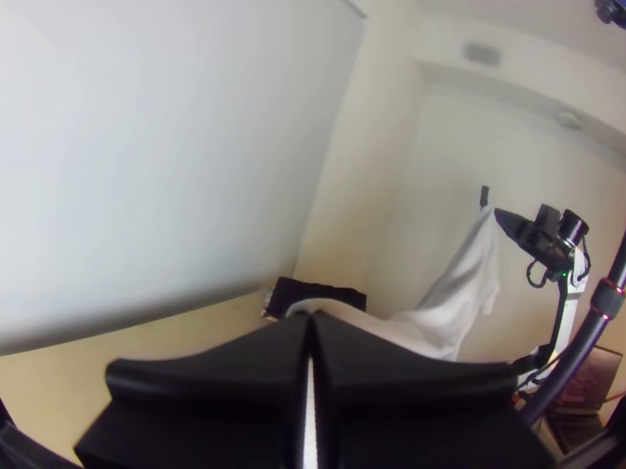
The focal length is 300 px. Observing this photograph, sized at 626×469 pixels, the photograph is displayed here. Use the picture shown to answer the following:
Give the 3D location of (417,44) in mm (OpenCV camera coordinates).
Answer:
(664, -1204, 1539)

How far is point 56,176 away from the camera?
53.2 centimetres

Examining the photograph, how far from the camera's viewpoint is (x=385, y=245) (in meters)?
2.068

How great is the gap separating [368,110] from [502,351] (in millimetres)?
1531

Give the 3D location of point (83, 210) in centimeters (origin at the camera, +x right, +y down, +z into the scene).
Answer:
(-60.7, -6.7, 62.5)

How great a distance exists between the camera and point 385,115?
1541 millimetres

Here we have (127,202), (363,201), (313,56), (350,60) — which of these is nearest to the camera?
(127,202)

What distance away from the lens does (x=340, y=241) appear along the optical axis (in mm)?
1664

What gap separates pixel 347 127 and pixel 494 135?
1.098 meters

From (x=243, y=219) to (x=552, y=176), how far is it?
6.182ft

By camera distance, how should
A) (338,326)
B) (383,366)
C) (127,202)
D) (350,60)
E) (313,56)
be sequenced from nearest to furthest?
(383,366) → (338,326) → (127,202) → (313,56) → (350,60)

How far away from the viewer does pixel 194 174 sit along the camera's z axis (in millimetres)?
865

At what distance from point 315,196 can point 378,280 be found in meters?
1.007

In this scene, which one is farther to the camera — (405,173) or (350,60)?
(405,173)

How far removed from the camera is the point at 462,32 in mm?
1399

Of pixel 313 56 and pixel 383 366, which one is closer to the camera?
pixel 383 366

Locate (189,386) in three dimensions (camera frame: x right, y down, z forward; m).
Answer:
(-0.018, 0.022, 0.037)

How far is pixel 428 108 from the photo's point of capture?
1844 mm

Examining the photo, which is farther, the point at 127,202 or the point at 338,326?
the point at 127,202

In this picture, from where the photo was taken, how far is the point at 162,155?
0.756 metres

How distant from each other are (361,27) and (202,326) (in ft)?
4.522

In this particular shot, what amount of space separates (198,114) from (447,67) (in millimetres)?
1527

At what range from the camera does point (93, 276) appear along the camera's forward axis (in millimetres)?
705
